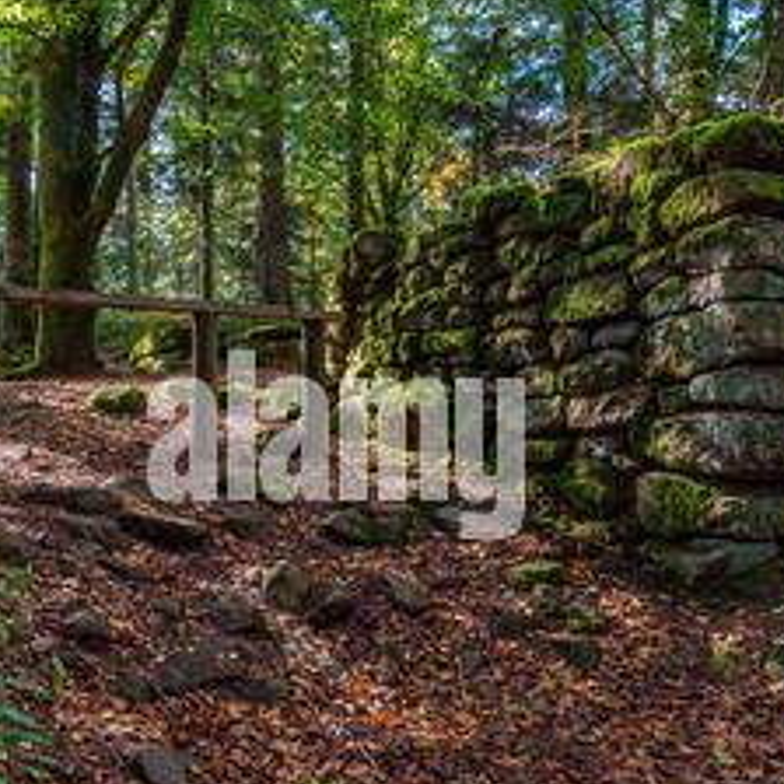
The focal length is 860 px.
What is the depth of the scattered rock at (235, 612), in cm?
417.2
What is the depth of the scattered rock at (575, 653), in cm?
444.9
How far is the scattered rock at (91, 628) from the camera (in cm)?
360.5
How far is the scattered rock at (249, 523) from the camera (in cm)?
541.0
